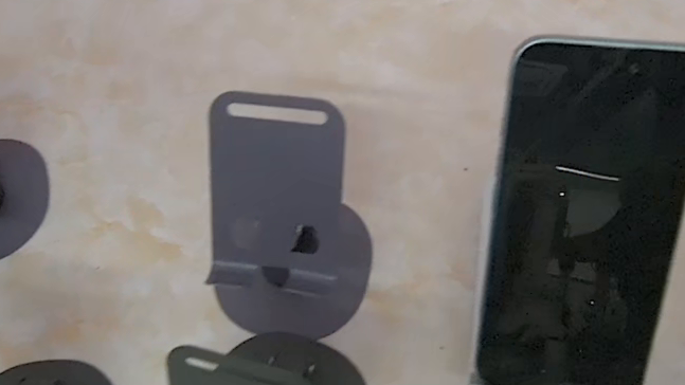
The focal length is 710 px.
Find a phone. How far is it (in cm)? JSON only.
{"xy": [602, 133], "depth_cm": 26.4}
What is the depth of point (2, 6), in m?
0.503
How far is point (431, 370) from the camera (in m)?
0.345
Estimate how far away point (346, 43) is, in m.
0.462
